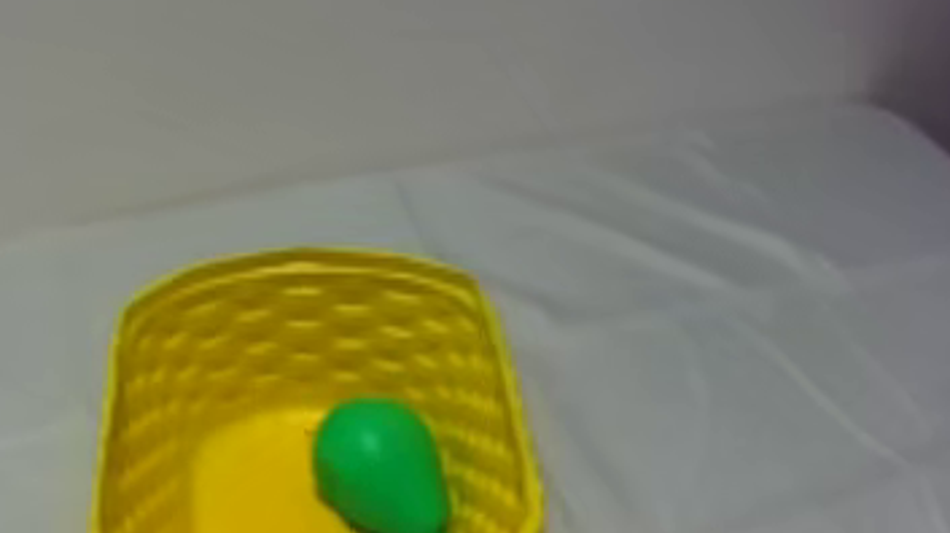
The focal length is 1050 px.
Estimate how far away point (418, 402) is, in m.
0.550
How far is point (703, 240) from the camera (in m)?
0.691
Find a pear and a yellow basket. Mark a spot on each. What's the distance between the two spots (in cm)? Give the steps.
Pear: pixel (380, 469), depth ~ 50.1 cm
Yellow basket: pixel (152, 448), depth ~ 49.5 cm
Difference across the image ~ 11.0 cm
Depth difference = 50.1 - 49.5 = 0.6 cm
Distance = sqrt(difference across the image**2 + depth difference**2) = sqrt(11.0**2 + 0.6**2) = 11.0 cm
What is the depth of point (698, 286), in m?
0.658
